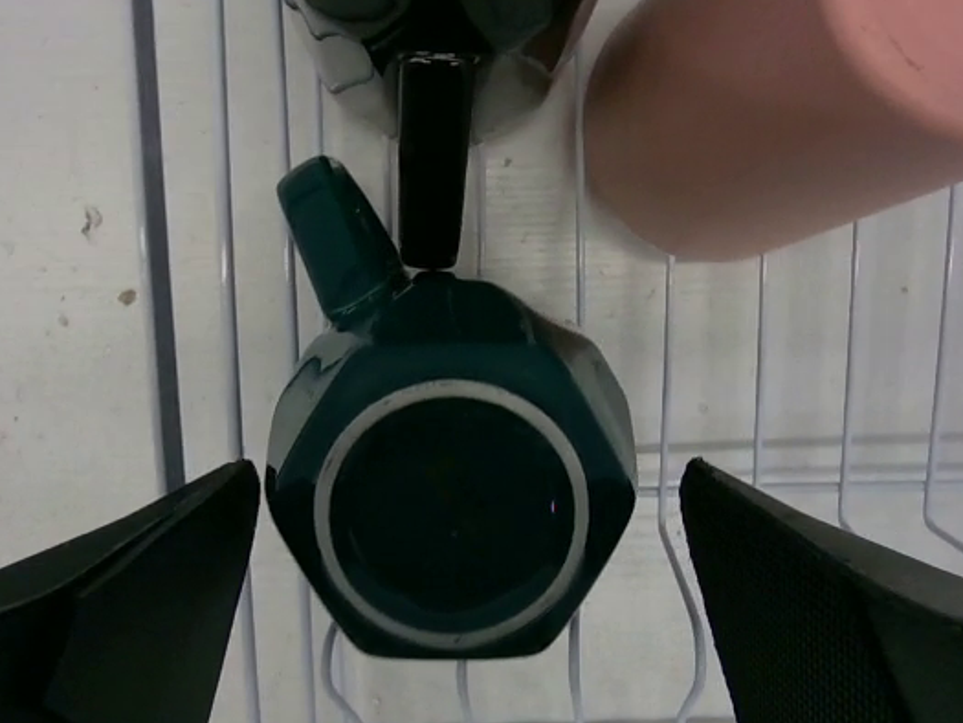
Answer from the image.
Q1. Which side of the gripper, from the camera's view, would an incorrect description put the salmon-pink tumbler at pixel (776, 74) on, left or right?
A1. left

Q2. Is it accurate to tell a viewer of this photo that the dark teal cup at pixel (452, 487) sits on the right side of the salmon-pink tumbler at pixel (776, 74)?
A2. no

